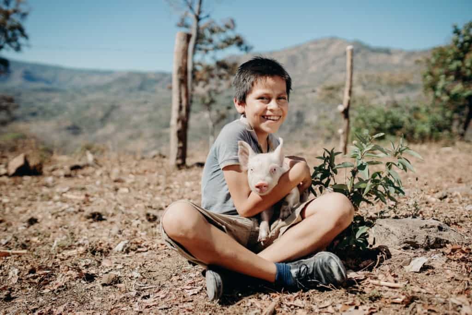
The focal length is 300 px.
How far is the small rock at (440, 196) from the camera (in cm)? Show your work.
Edges: (435, 197), (447, 193)
Actual size ≈ 17.0 cm
Size in pixels = √((447 - 435)² + (197 - 193)²) = 13 px
Distance from the camera = focal length · actual size / size in pixels = 300 · 17.0 / 13 = 392.3 cm
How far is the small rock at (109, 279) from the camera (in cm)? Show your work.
Edges: (100, 281), (119, 277)
Actual size ≈ 16.6 cm
Size in pixels = √((119 - 100)² + (281 - 277)²) = 19 px
Distance from the camera = focal length · actual size / size in pixels = 300 · 16.6 / 19 = 262.1 cm
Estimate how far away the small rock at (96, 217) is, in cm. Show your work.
Edges: (86, 218), (105, 218)
Actual size ≈ 27.3 cm
Size in pixels = 105 - 86 = 19 px
Distance from the camera = focal length · actual size / size in pixels = 300 · 27.3 / 19 = 431.1 cm
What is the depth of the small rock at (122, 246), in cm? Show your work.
Edges: (114, 252), (128, 240)
Actual size ≈ 20.5 cm
Size in pixels = √((128 - 114)² + (252 - 240)²) = 18 px
Distance from the camera = focal length · actual size / size in pixels = 300 · 20.5 / 18 = 341.7 cm
